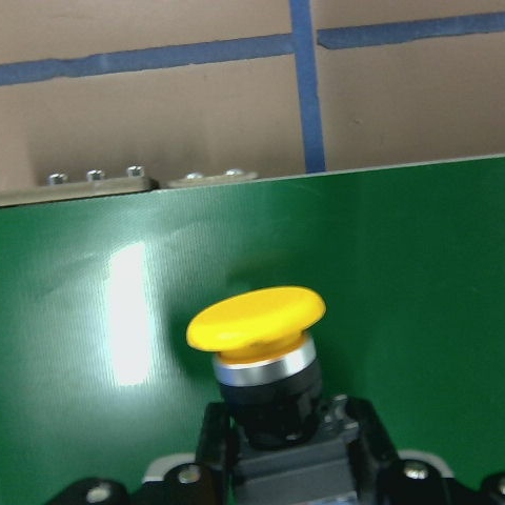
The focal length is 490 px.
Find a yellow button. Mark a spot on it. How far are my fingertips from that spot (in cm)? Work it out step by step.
Where the fingertips would meet: pixel (295, 429), depth ≈ 16.0 cm
Yellow button: pixel (258, 325), depth ≈ 14.0 cm
Forward = object depth − fingertip depth = 14.0 − 16.0 = -2.0 cm
Right of the fingertips ≈ -1.2 cm
Down from the fingertips ≈ -3.7 cm
Straight-line distance = √(forward² + right² + down²) = √((-2.0)² + (-1.2)² + (-3.7)²) = 4.4 cm
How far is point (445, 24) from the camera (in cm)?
24.1
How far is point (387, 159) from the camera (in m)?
0.24
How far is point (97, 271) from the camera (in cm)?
17.6
